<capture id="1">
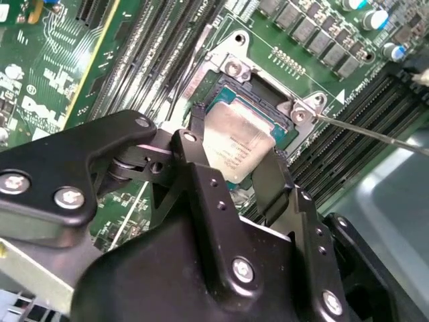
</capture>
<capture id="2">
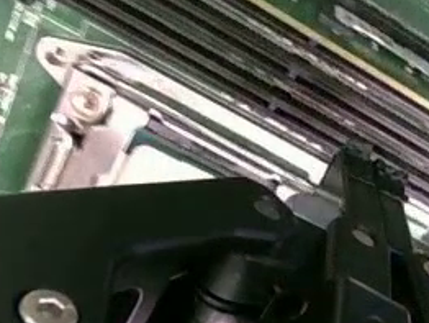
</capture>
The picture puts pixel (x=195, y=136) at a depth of 18 cm.
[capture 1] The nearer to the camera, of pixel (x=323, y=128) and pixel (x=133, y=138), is pixel (x=133, y=138).
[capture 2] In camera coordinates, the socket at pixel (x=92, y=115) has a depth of 18 cm.
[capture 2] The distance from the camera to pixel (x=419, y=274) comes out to 11 cm.
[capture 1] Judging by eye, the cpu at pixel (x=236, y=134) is 15 cm from the camera.
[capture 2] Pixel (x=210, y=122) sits 18 cm from the camera.
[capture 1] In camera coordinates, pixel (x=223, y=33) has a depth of 13 cm.
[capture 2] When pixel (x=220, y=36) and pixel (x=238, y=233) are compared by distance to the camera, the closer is pixel (x=238, y=233).
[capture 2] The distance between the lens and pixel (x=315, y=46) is 16 cm.
